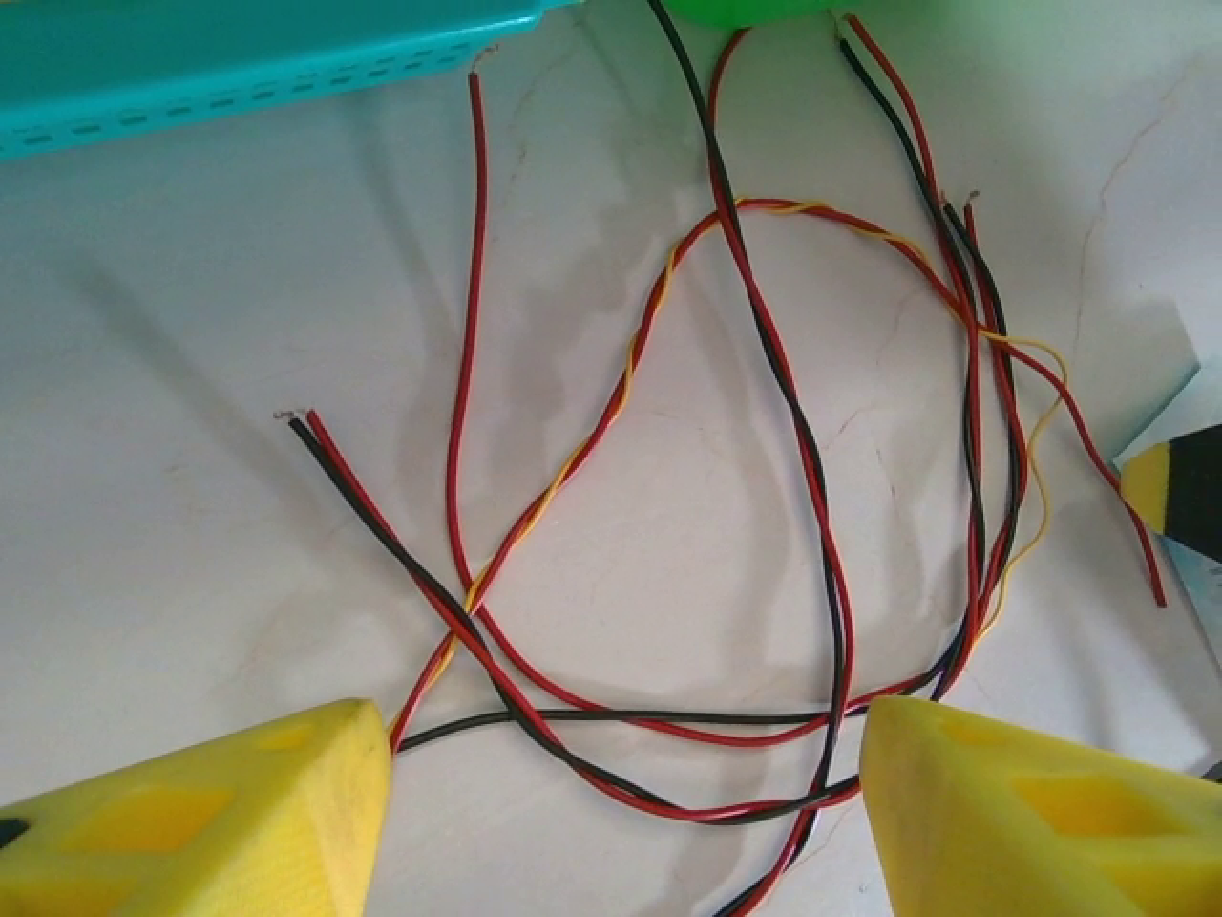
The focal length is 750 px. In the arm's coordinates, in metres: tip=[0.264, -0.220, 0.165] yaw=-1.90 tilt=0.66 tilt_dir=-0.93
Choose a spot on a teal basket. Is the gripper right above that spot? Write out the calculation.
Teal basket: pixel (90, 67)
Going straight down, the gripper lands at: (431, 612)
Gap right in the picture ≈ -0.069 m
Gap up in the picture ≈ 0.096 m
Picture right, in the arm's axes = (cos(yaw), sin(yaw)) = (cos(-1.90), sin(-1.90)) = (-0.323, -0.946)
Picture up, in the arm's axes = (-sin(yaw), cos(yaw)) = (0.946, -0.323)
Move = gap right × picture right + gap up × picture up = -0.069 × (-0.323, -0.946) + 0.096 × (0.946, -0.323) = (0.113, 0.034) m
Target = tip + move = (0.264, -0.220) + (0.113, 0.034) = (0.377, -0.186) m
Distance to move = √(0.113² + 0.034²) = 0.118 m
Lined up (within 0.02 m)? 0.118 ≥ 0.02, so no
